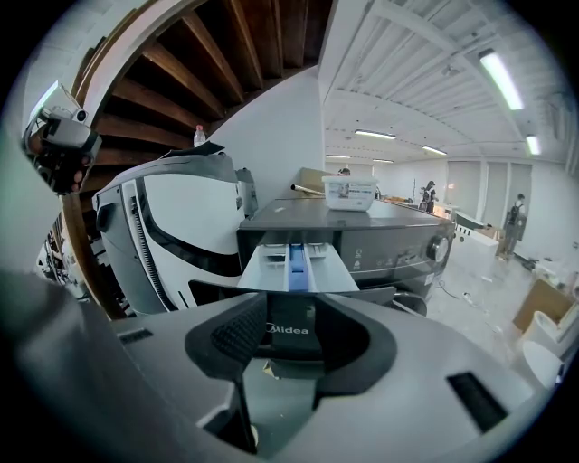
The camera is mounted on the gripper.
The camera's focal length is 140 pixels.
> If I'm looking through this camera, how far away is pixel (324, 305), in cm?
Approximately 9.2cm.
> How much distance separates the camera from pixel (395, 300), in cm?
It's about 24.4cm away.
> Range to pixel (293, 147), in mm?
Roughly 1451mm from the viewpoint.
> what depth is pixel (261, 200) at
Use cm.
Estimated at 161.1cm.
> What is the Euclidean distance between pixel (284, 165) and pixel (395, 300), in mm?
The distance is about 1590mm.
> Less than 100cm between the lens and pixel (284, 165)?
No
